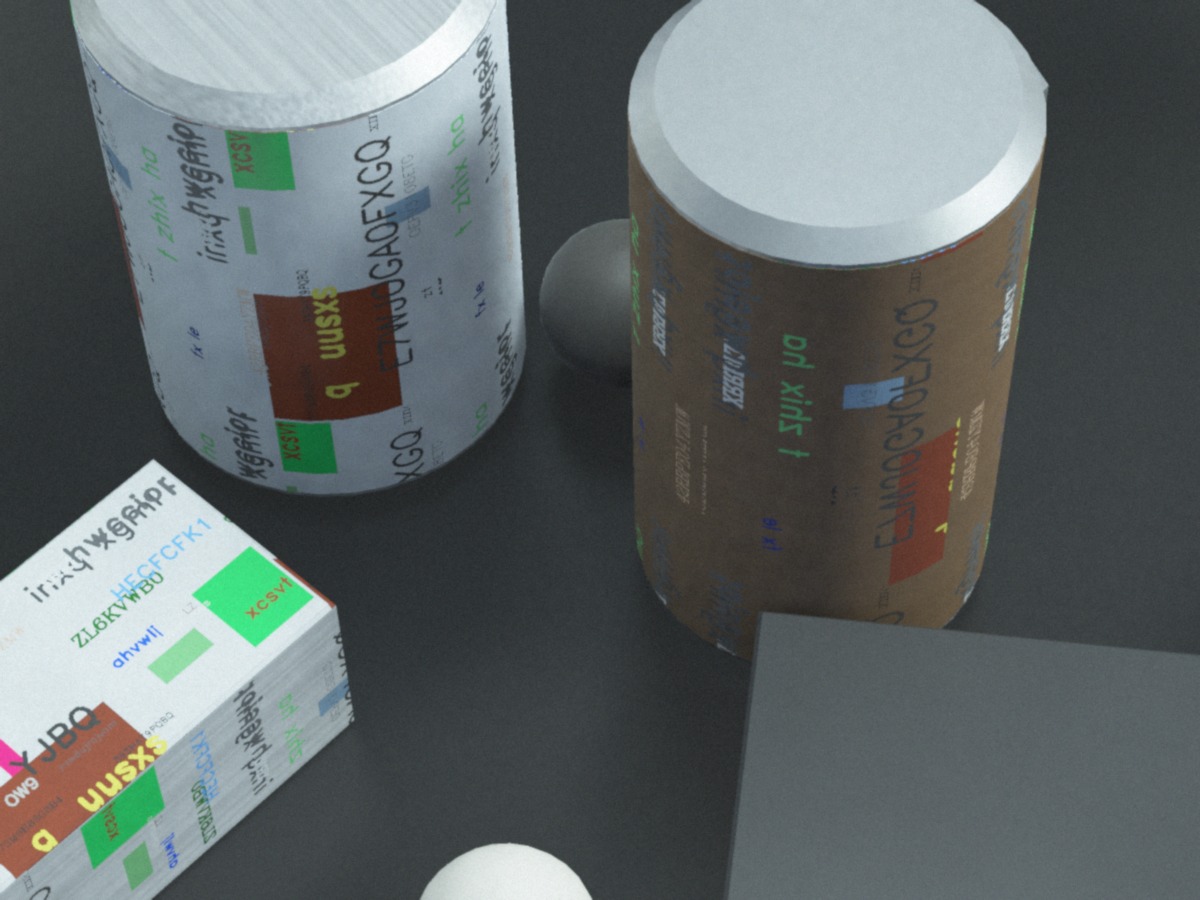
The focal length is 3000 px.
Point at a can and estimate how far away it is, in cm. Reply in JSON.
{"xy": [316, 226], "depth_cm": 51.1}
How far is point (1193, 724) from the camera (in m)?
0.51
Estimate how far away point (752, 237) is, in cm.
45.7
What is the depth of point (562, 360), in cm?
58.2
